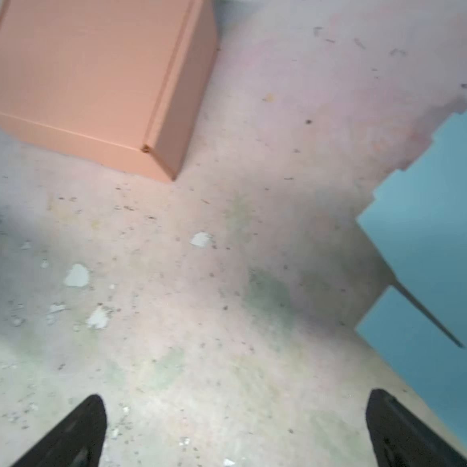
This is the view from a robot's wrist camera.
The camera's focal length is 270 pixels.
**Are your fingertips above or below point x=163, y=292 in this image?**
below

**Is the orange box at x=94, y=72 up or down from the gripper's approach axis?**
up

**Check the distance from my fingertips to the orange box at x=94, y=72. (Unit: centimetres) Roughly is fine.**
approx. 20 centimetres

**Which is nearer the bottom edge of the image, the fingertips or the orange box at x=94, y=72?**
the fingertips

